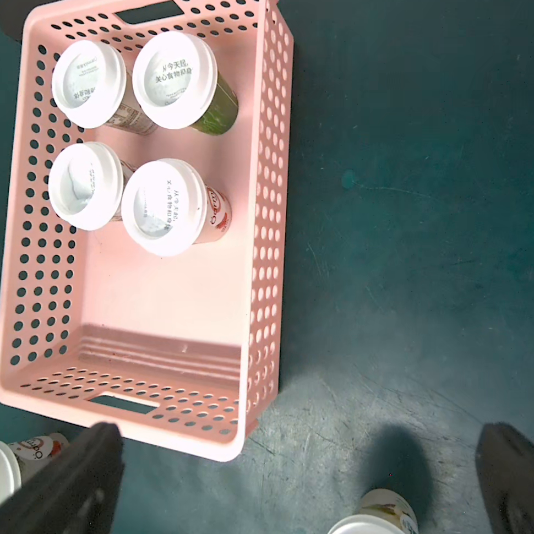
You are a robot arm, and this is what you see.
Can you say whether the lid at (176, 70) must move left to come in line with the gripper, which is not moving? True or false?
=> False
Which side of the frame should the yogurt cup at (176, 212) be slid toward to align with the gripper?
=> right
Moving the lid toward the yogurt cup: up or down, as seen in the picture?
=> down
